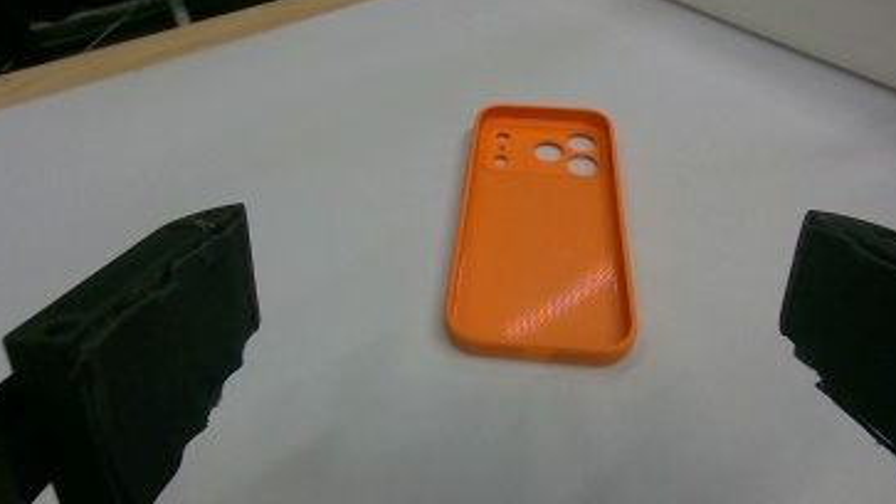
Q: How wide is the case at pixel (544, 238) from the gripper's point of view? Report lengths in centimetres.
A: Roughly 7.6 cm.
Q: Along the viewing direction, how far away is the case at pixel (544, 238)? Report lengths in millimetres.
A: Somewhere near 248 mm.
